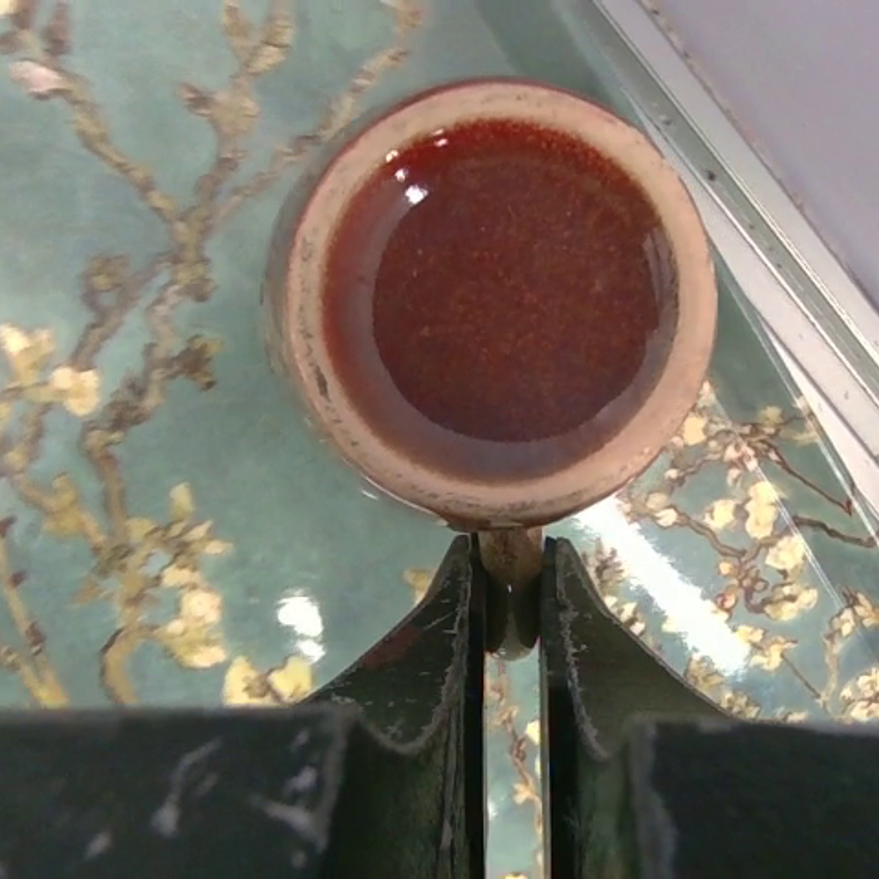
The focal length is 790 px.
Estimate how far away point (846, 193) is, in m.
0.20
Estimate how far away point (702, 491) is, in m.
0.18
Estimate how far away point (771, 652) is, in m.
0.19
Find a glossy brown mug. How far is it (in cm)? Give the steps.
Pixel: (491, 282)
Endpoints: (325, 150), (662, 444)
Span in the image = √((662 − 325)² + (444 − 150)²) = 447 px
Physical span ≈ 5.5 cm
Distance from the camera = focal length × physical span / span in the image = 790 × 5.5 / 447 = 9.7 cm
